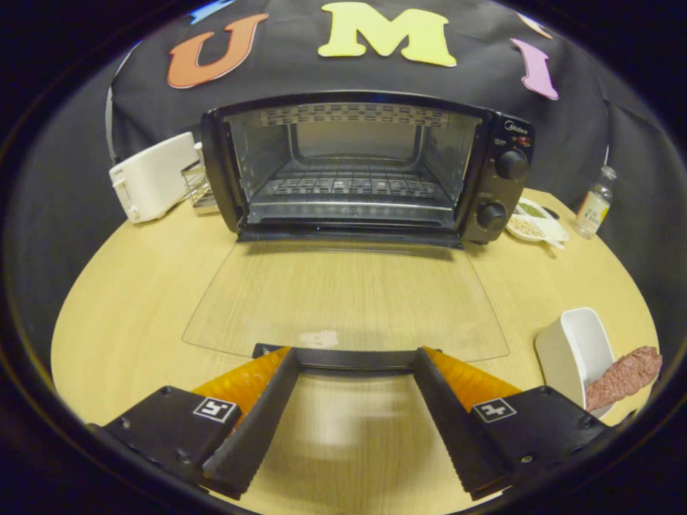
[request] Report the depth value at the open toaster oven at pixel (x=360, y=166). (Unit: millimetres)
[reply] Roughly 396 millimeters from the viewpoint.
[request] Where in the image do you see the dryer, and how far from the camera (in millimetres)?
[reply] This photo doesn't show any dryer.
